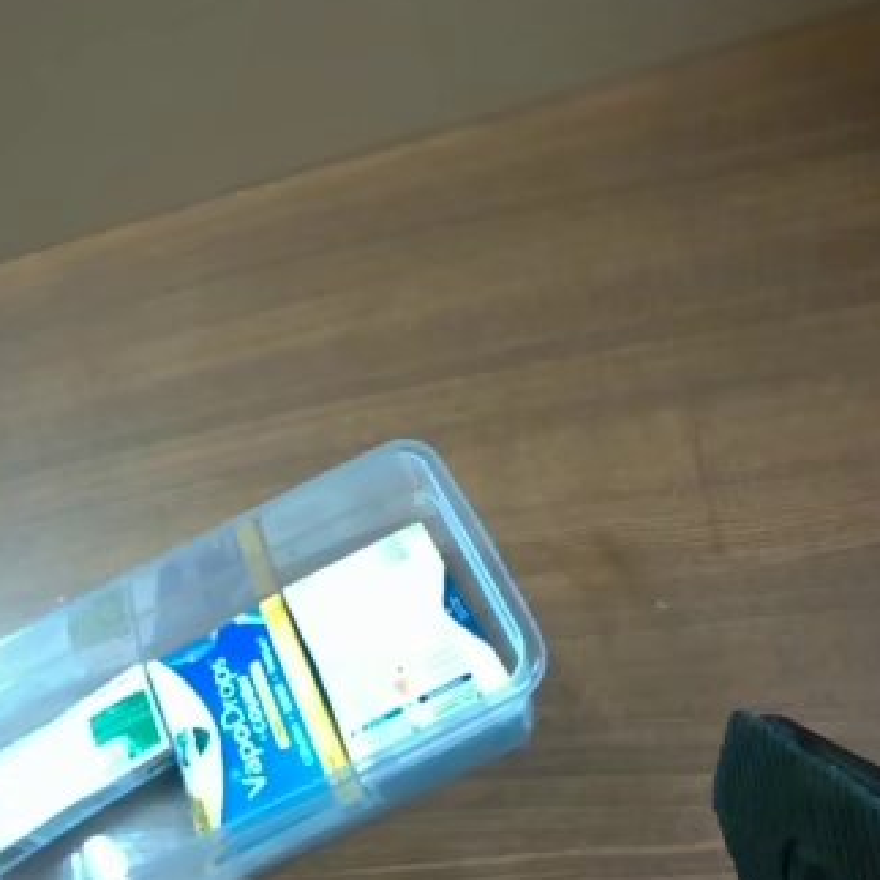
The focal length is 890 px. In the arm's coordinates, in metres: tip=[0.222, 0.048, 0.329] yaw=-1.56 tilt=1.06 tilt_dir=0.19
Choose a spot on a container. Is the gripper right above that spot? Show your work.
Container: at (121, 845)
Spot straight below the gripper: below the image
Offset right in the image ≈ -0.192 m
Offset up in the image ≈ 0.044 m
Image right, in the arm's axes = (cos(yaw), sin(yaw)) = (cos(-1.56), sin(-1.56)) = (0.011, -1.000)
Image up, in the arm's axes = (-sin(yaw), cos(yaw)) = (1.000, 0.011)
Move = offset right × image right + offset up × image up = -0.192 × (0.011, -1.000) + 0.044 × (1.000, 0.011) = (0.042, 0.192) m
New position = tip + move = (0.222, 0.048) + (0.042, 0.192) = (0.264, 0.240) m
Distance to move = √(0.042² + 0.192²) = 0.197 m
Lined up (within 0.02 m)? 0.197 ≥ 0.02, so no
